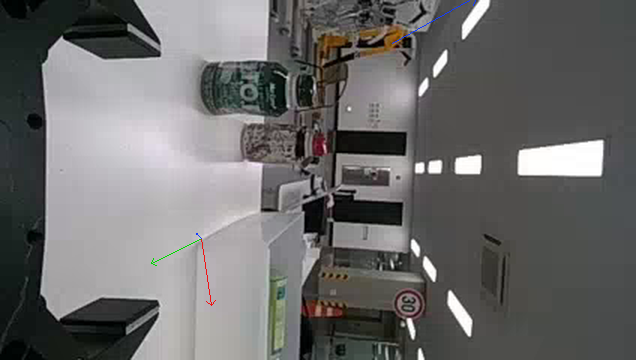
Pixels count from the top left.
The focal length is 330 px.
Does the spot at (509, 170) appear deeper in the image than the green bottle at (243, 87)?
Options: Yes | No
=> Yes
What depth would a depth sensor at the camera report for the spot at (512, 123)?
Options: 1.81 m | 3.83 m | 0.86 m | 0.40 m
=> 3.83 m
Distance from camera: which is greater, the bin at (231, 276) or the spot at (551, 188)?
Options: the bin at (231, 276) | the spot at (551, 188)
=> the spot at (551, 188)
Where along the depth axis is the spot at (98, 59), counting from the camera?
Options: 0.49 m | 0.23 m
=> 0.23 m
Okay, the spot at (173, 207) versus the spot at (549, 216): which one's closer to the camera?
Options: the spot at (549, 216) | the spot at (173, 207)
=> the spot at (173, 207)
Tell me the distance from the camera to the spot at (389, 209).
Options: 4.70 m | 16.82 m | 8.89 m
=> 8.89 m
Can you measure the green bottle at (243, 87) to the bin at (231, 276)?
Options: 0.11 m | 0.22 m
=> 0.22 m
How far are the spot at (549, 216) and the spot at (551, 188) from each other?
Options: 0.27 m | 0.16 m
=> 0.27 m
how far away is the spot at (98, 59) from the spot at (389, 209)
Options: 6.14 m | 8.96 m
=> 8.96 m
